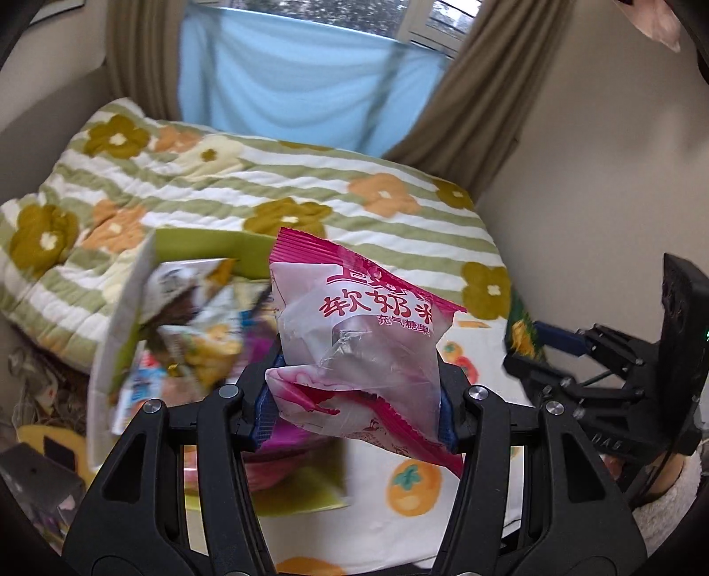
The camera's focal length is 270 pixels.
Would you say pixel x=410, y=313 is behind pixel x=469, y=261, depth-wise, from the camera's view? -> No
Between pixel x=500, y=136 and pixel x=469, y=261, how far is it? -> 77.4 centimetres
What's the 3D distance pixel x=410, y=313 to pixel x=500, y=357? -> 57.6 centimetres
Tell me: pixel x=140, y=328 or pixel x=500, y=357, which is nearer the camera? -> Pixel x=140, y=328
Measure how far pixel x=140, y=328 and pixel x=278, y=64 are from each other. -> 132.8 centimetres
More than 280 centimetres between the camera and pixel x=253, y=106? -> No
How far off is pixel x=500, y=136 from whoever took this picture? -> 118.2 centimetres
